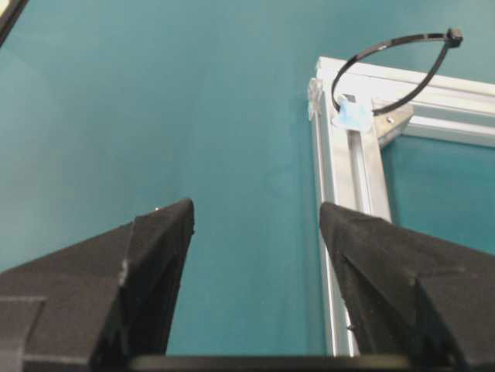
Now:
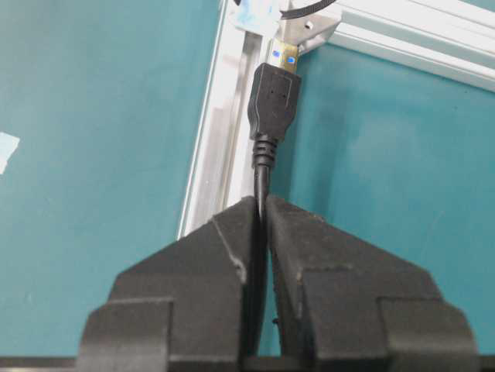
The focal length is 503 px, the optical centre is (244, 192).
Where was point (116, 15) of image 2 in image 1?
[231, 136]
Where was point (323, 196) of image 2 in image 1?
hidden
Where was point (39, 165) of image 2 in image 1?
[197, 260]
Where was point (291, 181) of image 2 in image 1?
hidden
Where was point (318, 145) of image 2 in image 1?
[418, 217]
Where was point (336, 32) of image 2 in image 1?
[410, 124]
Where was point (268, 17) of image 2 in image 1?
[363, 116]
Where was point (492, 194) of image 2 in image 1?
out of view
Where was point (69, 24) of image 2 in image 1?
[197, 147]
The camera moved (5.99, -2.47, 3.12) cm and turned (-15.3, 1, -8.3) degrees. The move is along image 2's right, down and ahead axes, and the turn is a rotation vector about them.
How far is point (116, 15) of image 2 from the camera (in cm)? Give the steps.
Match in image 1: (231, 136)
Lens distortion: small
With the camera's turn undone = (231, 136) rotated by (15.3, -1, 8.3) degrees = (240, -9)
Disparity in x = 240 - 116 = 124 px
Pixels from centre = 240 - 244 = -4 px
Depth = (focal length * move right - pixels from centre * move ahead) / disparity = (503 * 5.99 - (-4) * 3.12) / 124 = (3012.97 - (-12.48)) / 124 = 3025.45 / 124 = 24.4 cm
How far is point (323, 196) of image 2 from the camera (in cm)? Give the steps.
Match in image 1: hidden, so can't triangulate
Depth by eye ≈ 24.3 cm
